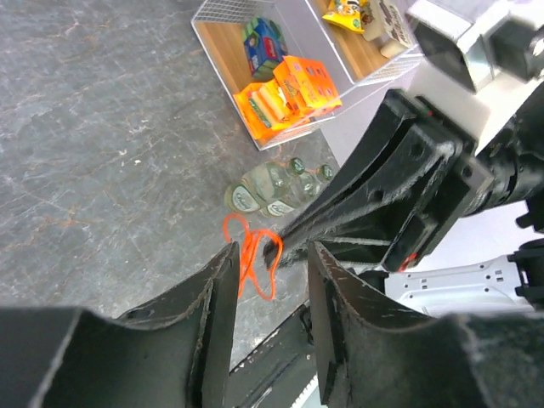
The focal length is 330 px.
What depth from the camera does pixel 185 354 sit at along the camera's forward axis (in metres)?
0.060

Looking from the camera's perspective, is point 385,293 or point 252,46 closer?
point 385,293

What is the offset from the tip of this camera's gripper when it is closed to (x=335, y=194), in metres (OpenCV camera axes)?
(0.037, -0.026, 0.053)

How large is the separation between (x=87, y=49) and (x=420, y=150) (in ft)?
1.815

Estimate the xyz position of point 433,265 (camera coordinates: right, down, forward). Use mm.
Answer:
(411, 160, 870)

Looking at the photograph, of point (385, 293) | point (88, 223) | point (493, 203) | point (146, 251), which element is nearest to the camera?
point (493, 203)

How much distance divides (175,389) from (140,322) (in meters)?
0.014

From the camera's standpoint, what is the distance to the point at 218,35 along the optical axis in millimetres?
706

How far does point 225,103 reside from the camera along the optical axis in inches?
26.59

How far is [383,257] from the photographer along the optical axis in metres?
0.223

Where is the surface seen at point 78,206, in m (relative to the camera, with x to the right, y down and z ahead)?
(-0.265, 0.002, 0.440)

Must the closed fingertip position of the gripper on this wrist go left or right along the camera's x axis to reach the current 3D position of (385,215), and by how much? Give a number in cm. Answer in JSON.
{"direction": "right", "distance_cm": 7.1}

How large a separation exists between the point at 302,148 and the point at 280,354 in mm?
453

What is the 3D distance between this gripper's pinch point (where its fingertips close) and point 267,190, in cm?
37.8

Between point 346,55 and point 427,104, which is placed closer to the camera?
point 427,104

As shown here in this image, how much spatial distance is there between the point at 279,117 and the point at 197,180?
199 millimetres

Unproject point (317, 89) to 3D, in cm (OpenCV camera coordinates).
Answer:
(7.7, -22.0, 63.4)

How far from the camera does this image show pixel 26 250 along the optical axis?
0.389 m

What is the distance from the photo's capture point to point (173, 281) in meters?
0.492

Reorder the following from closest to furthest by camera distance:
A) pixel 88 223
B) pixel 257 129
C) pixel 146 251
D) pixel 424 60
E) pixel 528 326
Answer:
pixel 528 326, pixel 424 60, pixel 88 223, pixel 146 251, pixel 257 129

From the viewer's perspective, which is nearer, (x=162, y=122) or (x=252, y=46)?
(x=162, y=122)

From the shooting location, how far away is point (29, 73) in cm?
45.2

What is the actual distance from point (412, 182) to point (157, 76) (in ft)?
1.792

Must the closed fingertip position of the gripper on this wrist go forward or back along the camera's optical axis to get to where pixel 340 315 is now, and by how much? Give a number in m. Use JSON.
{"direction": "back", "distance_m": 0.075}

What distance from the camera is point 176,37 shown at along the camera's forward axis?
646 mm

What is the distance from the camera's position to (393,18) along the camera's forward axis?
1.961ft

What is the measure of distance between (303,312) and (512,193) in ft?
1.569
